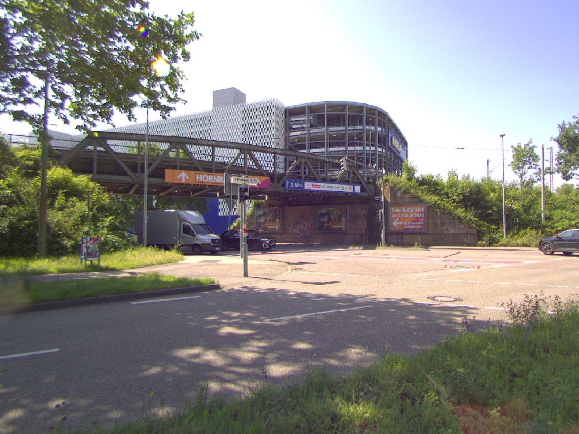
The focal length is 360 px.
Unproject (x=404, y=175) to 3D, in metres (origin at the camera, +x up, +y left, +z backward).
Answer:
(4.48, -12.89, -39.34)

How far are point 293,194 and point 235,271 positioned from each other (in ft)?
95.7

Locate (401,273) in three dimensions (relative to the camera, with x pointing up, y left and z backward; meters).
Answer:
(-1.94, -3.96, -12.44)

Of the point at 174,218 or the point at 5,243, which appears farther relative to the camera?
the point at 174,218

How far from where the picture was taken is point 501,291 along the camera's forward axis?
8.54 m

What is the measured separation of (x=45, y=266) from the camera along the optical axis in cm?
1324

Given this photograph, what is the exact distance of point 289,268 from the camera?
1495 centimetres

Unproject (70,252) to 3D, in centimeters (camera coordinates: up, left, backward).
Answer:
(-159, 1010, -1694)

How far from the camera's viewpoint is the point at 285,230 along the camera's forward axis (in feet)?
140

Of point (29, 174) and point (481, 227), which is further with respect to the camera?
point (481, 227)

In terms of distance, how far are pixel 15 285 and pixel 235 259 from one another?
9.07 m

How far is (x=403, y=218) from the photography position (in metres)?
36.1

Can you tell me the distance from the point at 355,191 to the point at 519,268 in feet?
81.2

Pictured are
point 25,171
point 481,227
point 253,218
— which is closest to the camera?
point 25,171

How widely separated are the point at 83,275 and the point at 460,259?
52.6 feet

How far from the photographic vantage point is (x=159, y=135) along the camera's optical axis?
2879 cm

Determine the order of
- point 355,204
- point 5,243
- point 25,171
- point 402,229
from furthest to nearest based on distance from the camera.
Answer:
point 355,204, point 402,229, point 25,171, point 5,243

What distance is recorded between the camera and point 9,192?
18217 millimetres

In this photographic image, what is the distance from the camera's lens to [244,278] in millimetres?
11662

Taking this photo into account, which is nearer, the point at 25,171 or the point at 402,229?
the point at 25,171

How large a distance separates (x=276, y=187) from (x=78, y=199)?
1624 centimetres

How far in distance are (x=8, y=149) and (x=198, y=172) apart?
12024mm

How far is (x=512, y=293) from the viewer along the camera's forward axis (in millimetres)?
8027
